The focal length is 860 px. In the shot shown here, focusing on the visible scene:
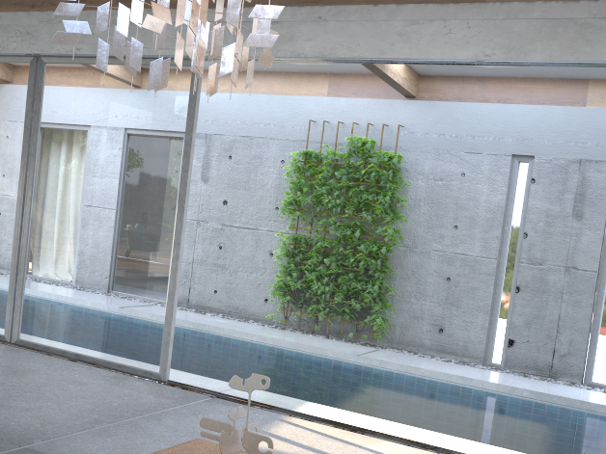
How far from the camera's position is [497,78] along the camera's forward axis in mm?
10342

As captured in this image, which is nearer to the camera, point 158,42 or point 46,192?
point 158,42

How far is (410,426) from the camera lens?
6.75 m

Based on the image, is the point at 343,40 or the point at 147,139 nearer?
the point at 343,40

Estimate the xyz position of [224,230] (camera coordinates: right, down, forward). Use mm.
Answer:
(-1088, 54, 11786)

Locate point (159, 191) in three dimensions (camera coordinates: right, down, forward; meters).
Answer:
(-1.23, -0.31, 7.28)

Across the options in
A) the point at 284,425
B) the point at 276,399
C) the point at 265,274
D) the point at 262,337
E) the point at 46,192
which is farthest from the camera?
the point at 265,274

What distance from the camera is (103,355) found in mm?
7488

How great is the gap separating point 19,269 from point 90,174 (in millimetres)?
1215

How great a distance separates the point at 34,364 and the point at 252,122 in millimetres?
5429

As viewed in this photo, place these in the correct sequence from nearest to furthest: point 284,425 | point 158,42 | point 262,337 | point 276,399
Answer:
point 158,42
point 284,425
point 276,399
point 262,337

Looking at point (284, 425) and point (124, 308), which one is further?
point (124, 308)

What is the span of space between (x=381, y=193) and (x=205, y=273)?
9.41 feet

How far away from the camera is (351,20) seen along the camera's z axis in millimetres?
6390

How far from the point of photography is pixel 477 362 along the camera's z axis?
10.2 m

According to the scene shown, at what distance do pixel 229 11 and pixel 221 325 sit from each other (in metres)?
8.30

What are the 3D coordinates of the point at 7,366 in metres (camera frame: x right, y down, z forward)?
(-2.48, 1.17, 6.96)

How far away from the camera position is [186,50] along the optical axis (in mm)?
2657

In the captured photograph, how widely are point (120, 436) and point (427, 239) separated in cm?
590

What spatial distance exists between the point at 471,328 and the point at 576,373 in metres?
1.25

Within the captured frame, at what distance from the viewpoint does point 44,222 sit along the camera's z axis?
7841 mm

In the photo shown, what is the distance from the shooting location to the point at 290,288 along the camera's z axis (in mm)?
10978

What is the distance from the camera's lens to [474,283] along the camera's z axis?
10.3 meters
